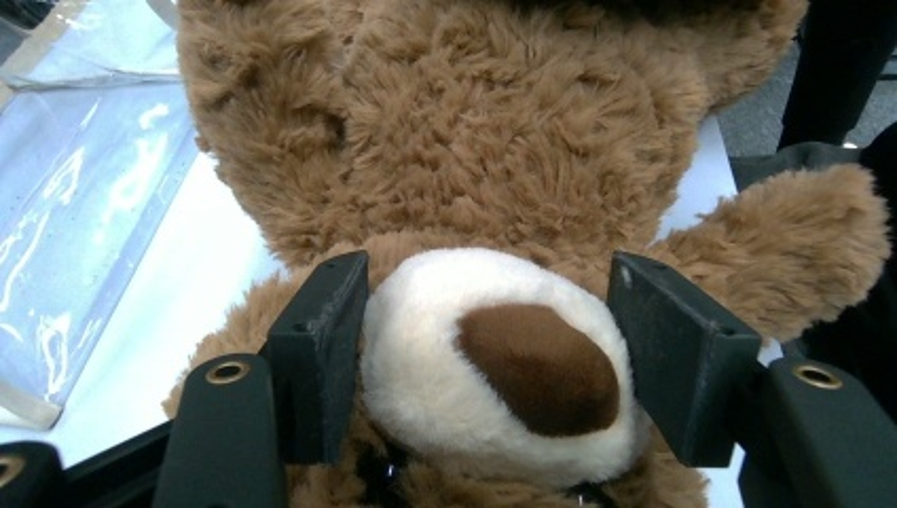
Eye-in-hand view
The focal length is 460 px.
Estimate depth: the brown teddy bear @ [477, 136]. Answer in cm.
15.0
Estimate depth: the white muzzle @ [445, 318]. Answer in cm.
9.0
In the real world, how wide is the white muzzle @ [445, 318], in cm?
5.2
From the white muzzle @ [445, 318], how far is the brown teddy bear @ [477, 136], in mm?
80
